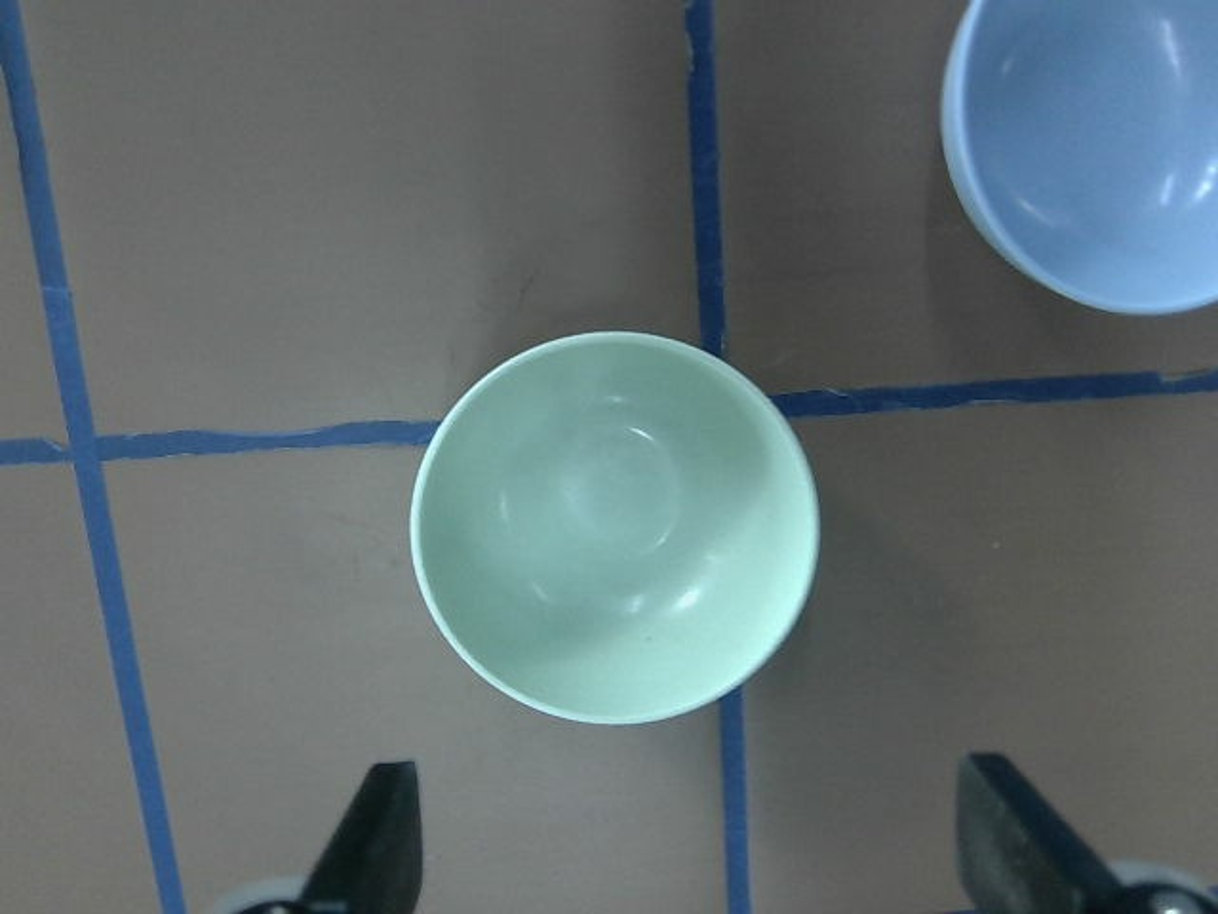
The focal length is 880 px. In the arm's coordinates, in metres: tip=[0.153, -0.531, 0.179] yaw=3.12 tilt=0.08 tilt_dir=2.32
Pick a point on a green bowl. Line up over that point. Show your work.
Green bowl: at (615, 522)
Going straight down, the gripper lands at: (621, 526)
Offset right in the picture ~ -0.002 m
Offset up in the picture ~ 0.002 m
Picture right, in the arm's axes = (cos(yaw), sin(yaw)) = (cos(3.12), sin(3.12)) = (-1.000, 0.022)
Picture up, in the arm's axes = (-sin(yaw), cos(yaw)) = (-0.022, -1.000)
Move = offset right * picture right + offset up * picture up = -0.002 * (-1.000, 0.022) + 0.002 * (-0.022, -1.000) = (0.002, -0.002) m
New position = tip + move = (0.153, -0.531) + (0.002, -0.002) = (0.155, -0.533) m
Distance to move = sqrt(0.002**2 + (-0.002)**2) = 0.003 m
Lined up already (within 0.02 m)? 0.003 < 0.02, so yes
